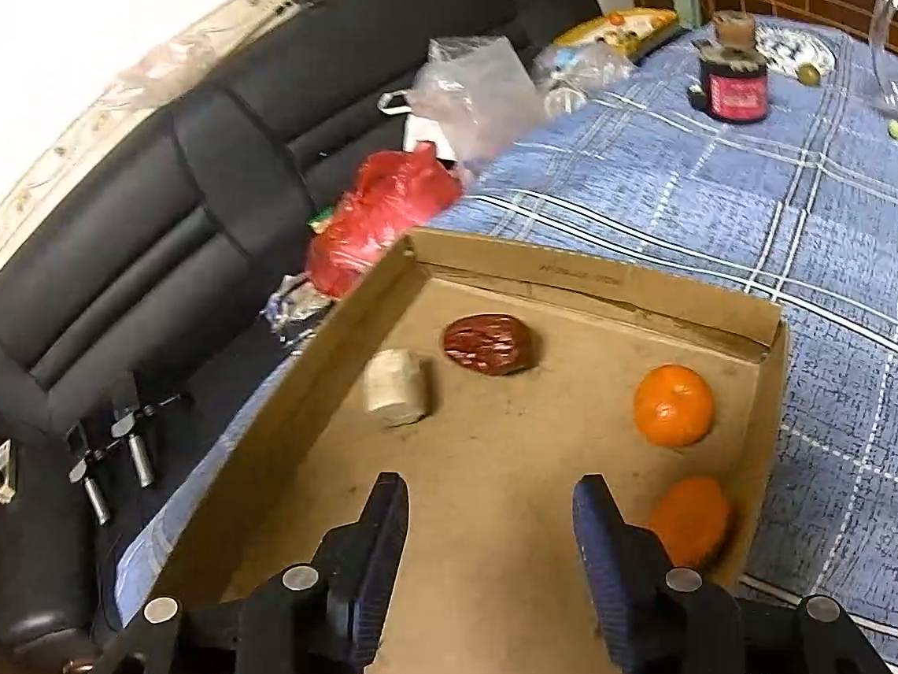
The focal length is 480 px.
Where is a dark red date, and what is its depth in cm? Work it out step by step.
Position in the image: (489, 345)
Edges: (441, 345), (534, 345)
Size in the image = 534 - 441 = 93 px
Real size ≈ 4.5 cm
Depth = focal length * real size / size in the image = 480 * 4.5 / 93 = 23.2 cm
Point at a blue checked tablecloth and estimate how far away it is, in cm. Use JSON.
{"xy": [849, 258], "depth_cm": 21.4}
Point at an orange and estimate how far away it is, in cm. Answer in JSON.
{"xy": [692, 518], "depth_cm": 15.0}
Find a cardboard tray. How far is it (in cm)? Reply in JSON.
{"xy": [597, 290], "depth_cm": 22.6}
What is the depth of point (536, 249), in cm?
22.8
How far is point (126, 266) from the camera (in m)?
0.793
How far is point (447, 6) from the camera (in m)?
0.867
